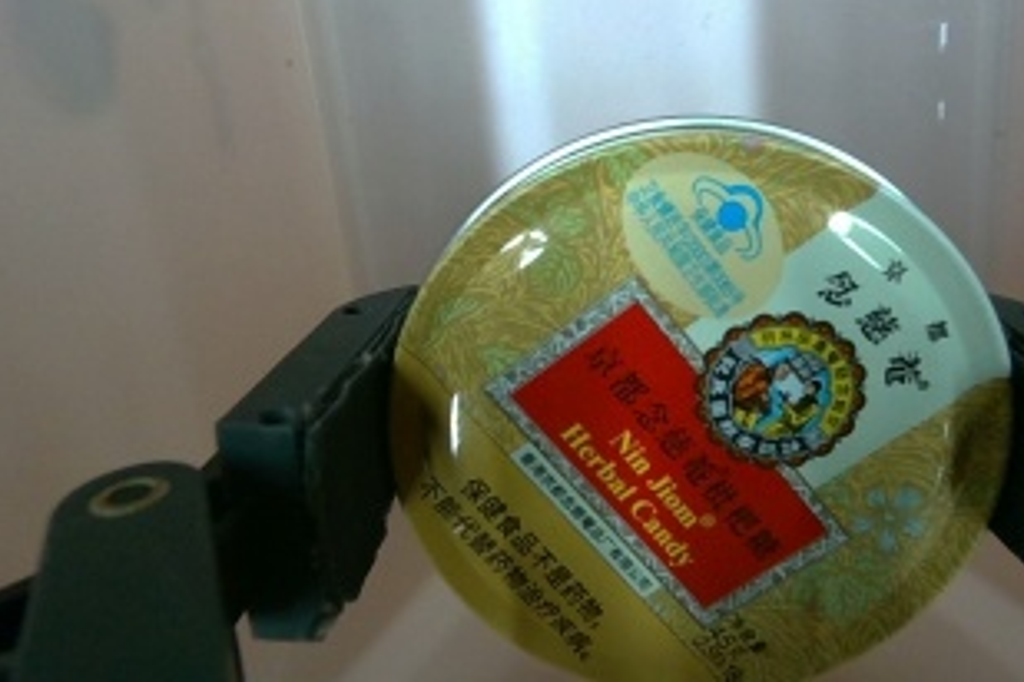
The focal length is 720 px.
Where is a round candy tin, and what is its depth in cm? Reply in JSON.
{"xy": [700, 408], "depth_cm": 7.0}
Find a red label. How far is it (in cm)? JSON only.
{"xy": [717, 511], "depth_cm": 7.3}
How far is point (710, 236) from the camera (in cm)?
6.6
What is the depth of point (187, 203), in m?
0.159
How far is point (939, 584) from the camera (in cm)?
7.4
